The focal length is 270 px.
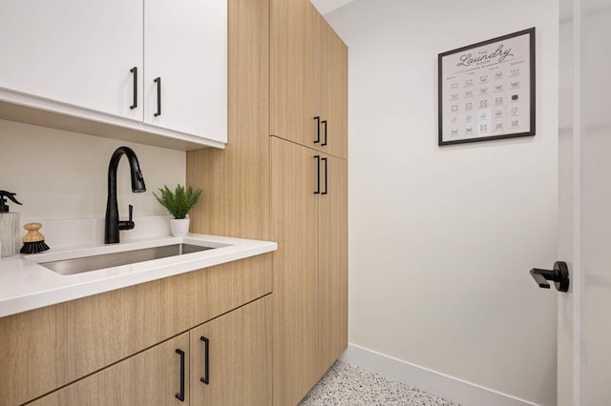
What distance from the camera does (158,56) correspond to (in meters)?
1.10

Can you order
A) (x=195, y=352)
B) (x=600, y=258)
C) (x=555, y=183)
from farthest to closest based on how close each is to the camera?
(x=555, y=183) > (x=195, y=352) > (x=600, y=258)

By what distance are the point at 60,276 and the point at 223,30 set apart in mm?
1289

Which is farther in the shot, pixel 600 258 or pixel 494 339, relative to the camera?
pixel 494 339

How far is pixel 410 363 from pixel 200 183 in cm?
172

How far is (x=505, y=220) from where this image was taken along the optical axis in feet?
4.76

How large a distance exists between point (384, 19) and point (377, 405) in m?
2.43

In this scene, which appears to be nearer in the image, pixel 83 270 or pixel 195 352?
pixel 195 352

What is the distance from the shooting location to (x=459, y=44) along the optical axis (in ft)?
5.16

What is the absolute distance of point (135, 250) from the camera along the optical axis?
1228mm

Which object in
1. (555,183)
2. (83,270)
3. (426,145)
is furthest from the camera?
(426,145)

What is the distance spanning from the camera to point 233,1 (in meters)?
1.37

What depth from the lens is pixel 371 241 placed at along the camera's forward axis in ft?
6.14

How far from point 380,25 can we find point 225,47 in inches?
43.7

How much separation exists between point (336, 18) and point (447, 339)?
2346mm

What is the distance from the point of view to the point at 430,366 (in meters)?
1.66

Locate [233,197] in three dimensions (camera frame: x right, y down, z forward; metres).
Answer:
(-0.37, -0.03, 1.36)

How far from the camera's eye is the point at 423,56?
1.68 meters

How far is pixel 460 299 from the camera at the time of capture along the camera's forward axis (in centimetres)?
157

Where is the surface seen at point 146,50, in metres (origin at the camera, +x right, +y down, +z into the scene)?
(-0.63, -0.60, 1.05)

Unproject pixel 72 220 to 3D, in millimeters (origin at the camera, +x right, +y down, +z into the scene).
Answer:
(-987, 75, 1130)

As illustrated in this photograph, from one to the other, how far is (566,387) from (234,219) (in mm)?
1285

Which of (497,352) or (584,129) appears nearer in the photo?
(584,129)
